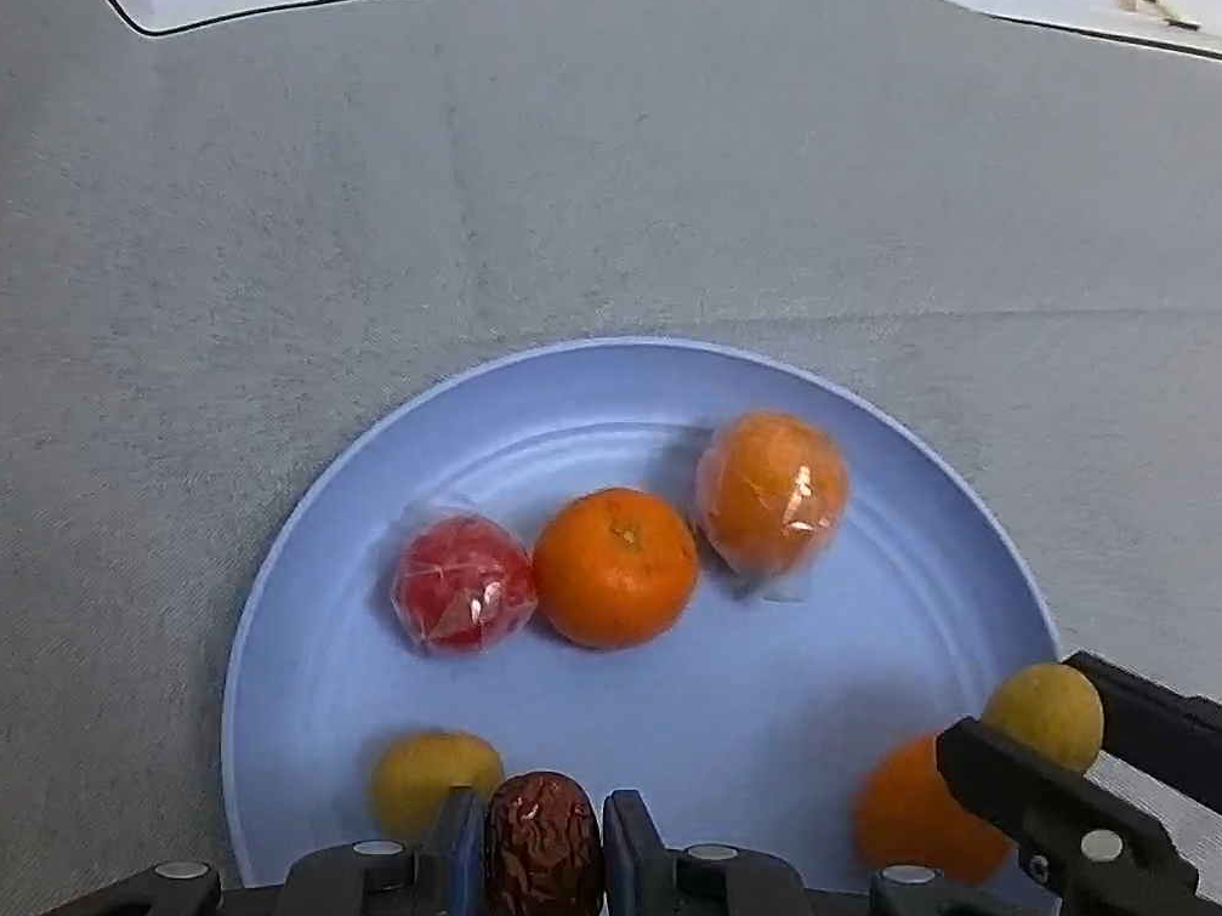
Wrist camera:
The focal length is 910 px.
Hit the small yellow fruit at (403, 769) from its left side, as seen in the image: would it move toward the picture's middle?
A. yes
B. no
A
First claim: the red fruit at (464, 584) is not nearer the camera than the wrinkled red date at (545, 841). Second claim: the wrinkled red date is not nearer the camera than the red fruit at (464, 584). Which is mistaken, the first claim or the second claim?
A. the first claim
B. the second claim
B
